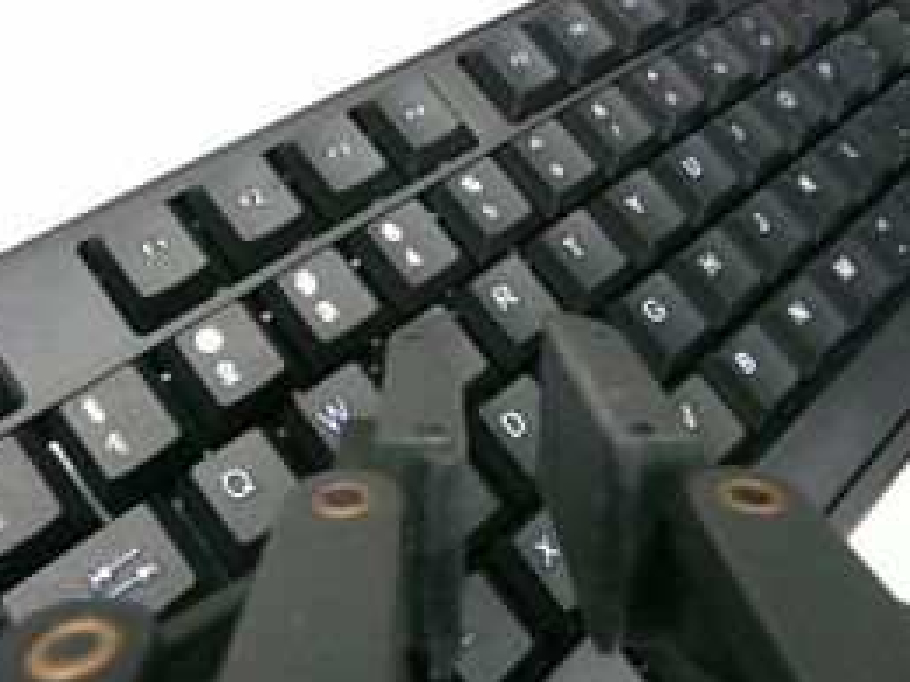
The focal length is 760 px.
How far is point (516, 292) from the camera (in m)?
0.139
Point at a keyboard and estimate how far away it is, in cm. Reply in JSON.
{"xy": [75, 351], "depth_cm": 11.8}
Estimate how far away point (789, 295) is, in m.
0.156
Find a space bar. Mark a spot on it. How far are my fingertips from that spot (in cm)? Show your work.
Where the fingertips would meet: at (502, 375), depth ≈ 11.4 cm
Space bar: at (838, 435), depth ≈ 14.8 cm
Ahead = object depth - fingertip depth = 14.8 - 11.4 = 3.4 cm
Right of the fingertips ≈ 6.9 cm
Down from the fingertips ≈ 1.4 cm
Distance = √(ahead² + right² + down²) = √(3.4² + 6.9² + 1.4²) = 7.8 cm
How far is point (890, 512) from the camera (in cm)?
16.5
